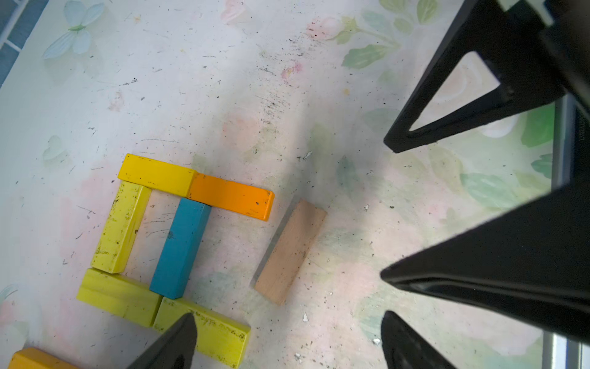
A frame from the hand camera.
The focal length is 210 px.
[request] What's the overall length of the orange plank near x=238, y=197?
a) 0.048 meters
b) 0.088 meters
[reply] b
